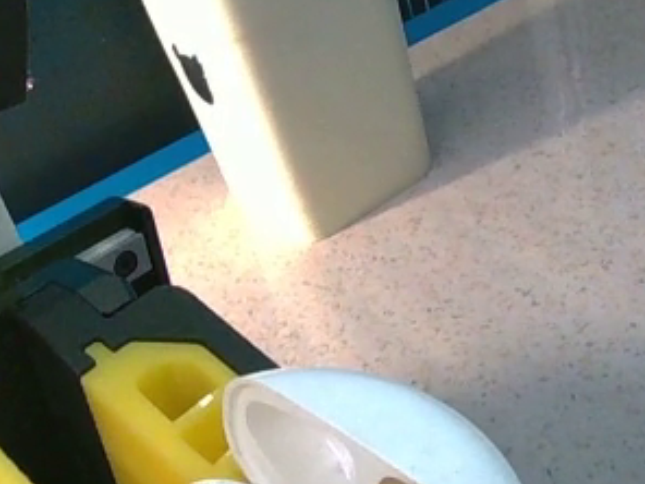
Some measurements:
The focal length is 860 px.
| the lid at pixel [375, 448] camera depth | 4.0 inches |
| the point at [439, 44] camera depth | 29.0 inches |
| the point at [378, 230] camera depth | 21.6 inches |
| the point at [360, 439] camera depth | 3.9 inches |
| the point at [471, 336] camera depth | 17.8 inches |
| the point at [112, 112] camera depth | 28.4 inches |
